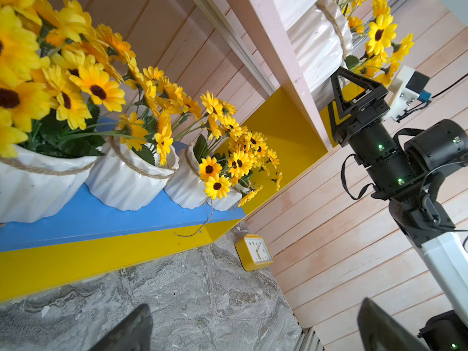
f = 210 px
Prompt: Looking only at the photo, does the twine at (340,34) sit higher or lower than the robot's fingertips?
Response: Higher.

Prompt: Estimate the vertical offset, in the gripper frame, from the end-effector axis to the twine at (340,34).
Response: Up 5.3 in.

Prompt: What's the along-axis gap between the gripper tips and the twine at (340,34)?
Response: 10.0 in.

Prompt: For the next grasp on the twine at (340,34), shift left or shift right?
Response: Right.

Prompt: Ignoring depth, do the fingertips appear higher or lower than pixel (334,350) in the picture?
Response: Higher.

